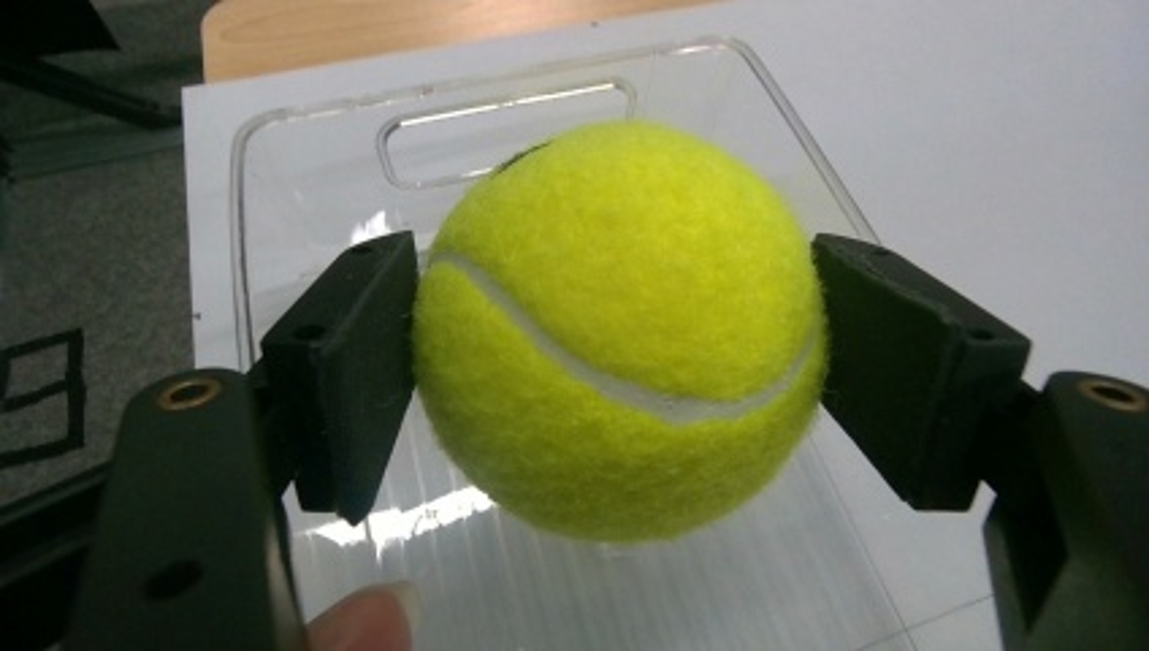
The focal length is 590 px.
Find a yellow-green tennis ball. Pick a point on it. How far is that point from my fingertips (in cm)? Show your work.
Where the fingertips would meet: pixel (600, 300), depth ≈ 10.8 cm
Yellow-green tennis ball: pixel (616, 326), depth ≈ 8.2 cm
Ahead = object depth − fingertip depth = 8.2 − 10.8 = -2.6 cm
Right of the fingertips ≈ 0.1 cm
Down from the fingertips ≈ 0.5 cm
Straight-line distance = √(ahead² + right² + down²) = √((-2.6)² + 0.1² + 0.5²) = 2.6 cm
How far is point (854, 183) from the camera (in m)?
0.265
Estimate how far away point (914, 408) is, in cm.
8.3
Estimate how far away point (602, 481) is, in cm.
8.6
